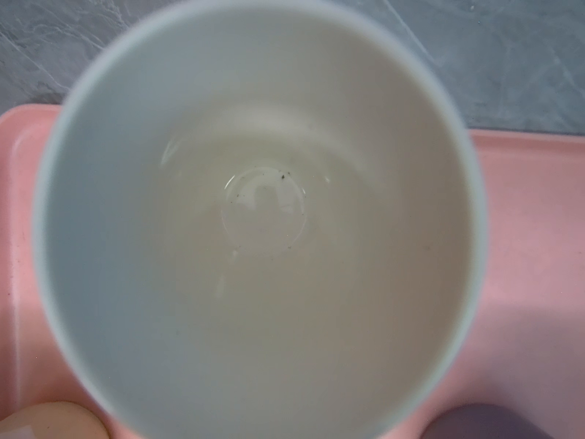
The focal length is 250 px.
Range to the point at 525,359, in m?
0.161 m from the camera.

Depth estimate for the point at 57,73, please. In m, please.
0.136 m.

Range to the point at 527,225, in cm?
About 15.3 cm.

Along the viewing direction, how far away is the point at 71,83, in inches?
Approximately 5.4 in.

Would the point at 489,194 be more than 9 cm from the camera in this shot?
Yes.

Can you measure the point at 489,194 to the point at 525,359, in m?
0.092 m

